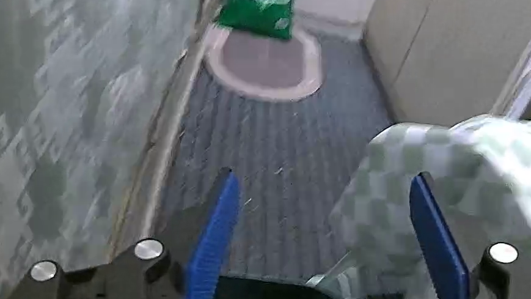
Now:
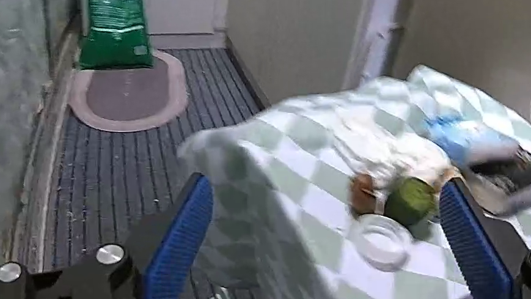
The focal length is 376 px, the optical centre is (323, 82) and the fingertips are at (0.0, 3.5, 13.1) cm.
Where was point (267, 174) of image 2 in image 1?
[507, 180]
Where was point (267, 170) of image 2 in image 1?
[508, 176]
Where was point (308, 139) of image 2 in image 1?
[523, 157]
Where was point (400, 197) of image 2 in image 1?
out of view
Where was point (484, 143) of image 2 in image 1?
out of view
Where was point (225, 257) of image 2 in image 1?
[399, 244]
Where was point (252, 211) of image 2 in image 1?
[465, 207]
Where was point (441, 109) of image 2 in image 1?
out of view
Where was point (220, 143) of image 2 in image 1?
[448, 144]
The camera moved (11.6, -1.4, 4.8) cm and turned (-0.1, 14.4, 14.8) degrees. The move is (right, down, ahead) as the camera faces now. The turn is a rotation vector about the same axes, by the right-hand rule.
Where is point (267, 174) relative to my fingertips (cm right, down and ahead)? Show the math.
Same point in image 1: (507, 180)
Lens distortion: too large to triangulate
Depth: about 21.8 cm
Right of the camera: about -3.3 cm
Down from the camera: about 5.5 cm
From the fingertips = (right, down, depth) - fingertips = (-3.3, 5.5, 21.8) - (0.0, 3.5, 13.1) = (-3.3, 2.0, 8.7) cm
Is that point where the fingertips would close? no
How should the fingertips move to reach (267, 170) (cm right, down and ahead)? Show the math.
Same point in image 1: (508, 176)
Lens distortion: too large to triangulate
Depth: about 22.2 cm
Right of the camera = (x - centre x) * depth / focal length = (267 - 323) * 22.2 / 376 = -3.3 cm
Down from the camera = (y - centre y) * depth / focal length = (170 - 82) * 22.2 / 376 = 5.2 cm
From the fingertips = (right, down, depth) - fingertips = (-3.3, 5.2, 22.2) - (0.0, 3.5, 13.1) = (-3.3, 1.7, 9.1) cm
Is that point where the fingertips would close? no
